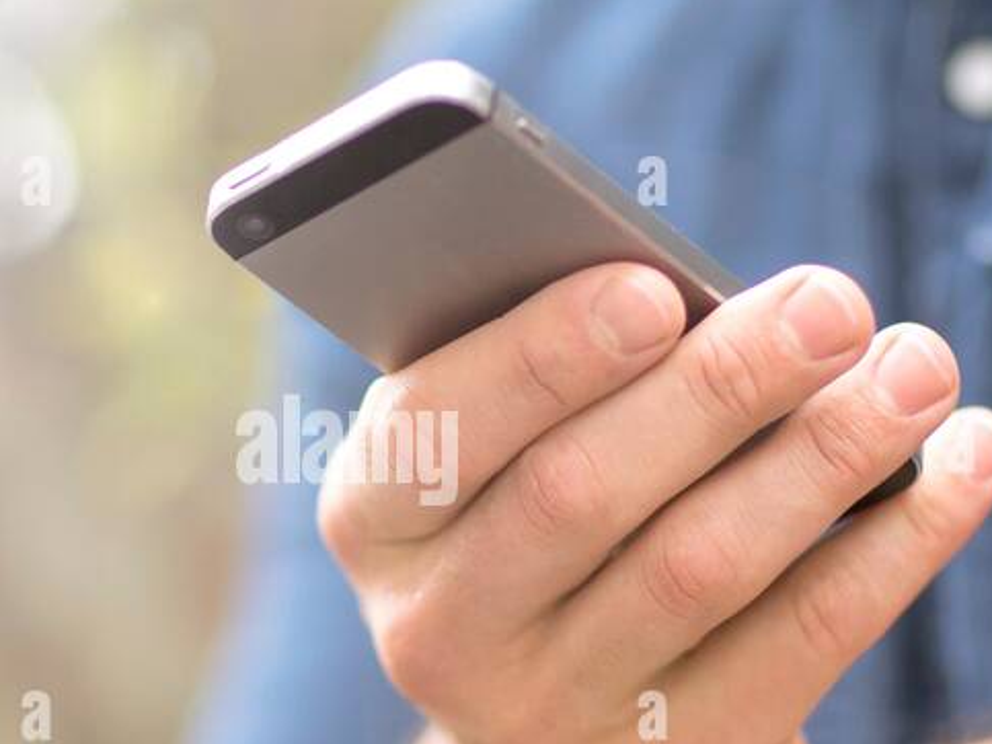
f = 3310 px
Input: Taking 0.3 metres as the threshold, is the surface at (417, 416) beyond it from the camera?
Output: Yes
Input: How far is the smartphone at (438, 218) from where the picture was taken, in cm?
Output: It's about 50.1 centimetres away.
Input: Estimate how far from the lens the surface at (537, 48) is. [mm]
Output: Maybe 742 millimetres.
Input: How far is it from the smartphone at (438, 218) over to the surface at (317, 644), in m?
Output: The distance is about 0.245 metres.
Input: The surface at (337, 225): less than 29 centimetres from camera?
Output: No
